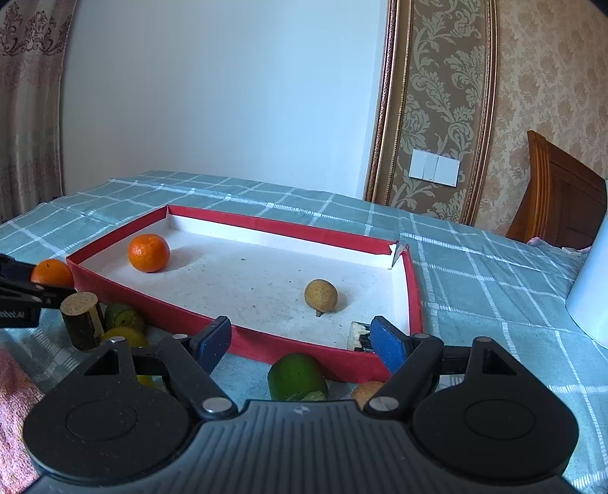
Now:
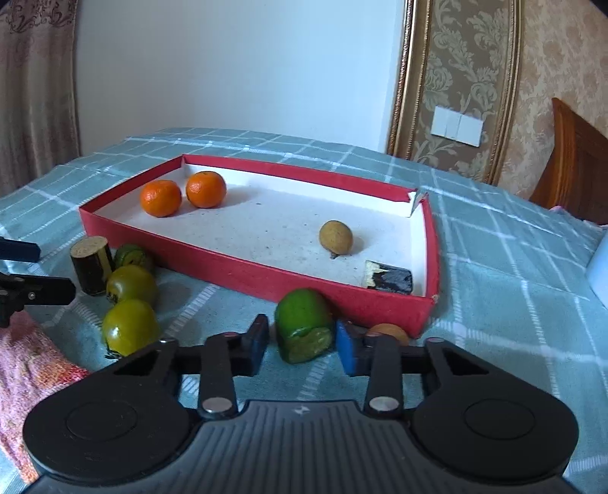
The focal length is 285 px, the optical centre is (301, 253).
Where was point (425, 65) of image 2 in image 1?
[403, 108]
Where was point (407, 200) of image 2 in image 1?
[389, 252]
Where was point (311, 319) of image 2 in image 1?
[306, 383]
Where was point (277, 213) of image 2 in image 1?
[263, 270]
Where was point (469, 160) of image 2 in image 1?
[446, 201]
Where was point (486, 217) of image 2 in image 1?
[465, 261]
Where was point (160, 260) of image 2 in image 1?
[151, 320]
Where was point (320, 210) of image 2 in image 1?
[304, 266]
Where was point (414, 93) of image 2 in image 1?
[392, 136]
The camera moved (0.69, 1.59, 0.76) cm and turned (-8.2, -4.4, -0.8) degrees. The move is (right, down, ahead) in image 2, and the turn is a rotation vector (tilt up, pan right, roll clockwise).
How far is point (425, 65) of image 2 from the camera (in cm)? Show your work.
Same point in image 1: (403, 108)
Lens distortion: too large to triangulate
Depth: about 62.4 cm
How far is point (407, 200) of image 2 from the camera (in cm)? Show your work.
Same point in image 1: (389, 252)
Lens distortion: too large to triangulate
Depth: about 30.9 cm
